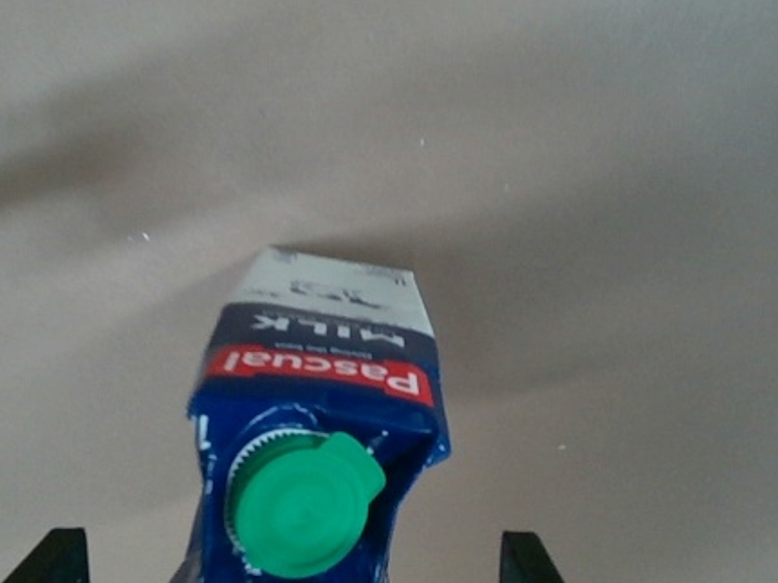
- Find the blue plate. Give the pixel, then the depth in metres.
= can't see any blue plate
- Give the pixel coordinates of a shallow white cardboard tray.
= not in view
- Locate the carton and estimate the distance from the camera (metres).
= <305, 491>, 0.153 meters
